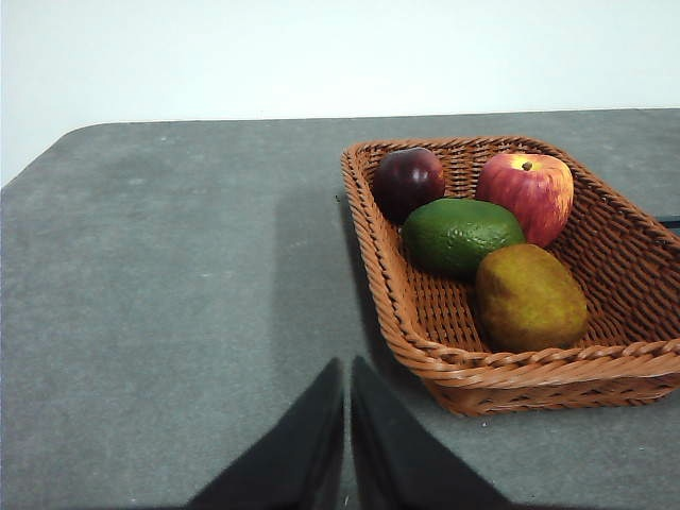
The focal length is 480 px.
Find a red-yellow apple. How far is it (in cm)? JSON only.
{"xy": [527, 192], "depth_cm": 34.1}
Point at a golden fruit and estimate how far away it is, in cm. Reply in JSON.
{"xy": [529, 299], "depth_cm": 26.1}
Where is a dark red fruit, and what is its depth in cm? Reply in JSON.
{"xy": [407, 181], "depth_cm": 38.1}
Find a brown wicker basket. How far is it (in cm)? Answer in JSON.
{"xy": [425, 351], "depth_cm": 21.5}
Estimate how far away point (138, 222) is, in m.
0.433
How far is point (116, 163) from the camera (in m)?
0.551
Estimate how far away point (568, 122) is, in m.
0.706
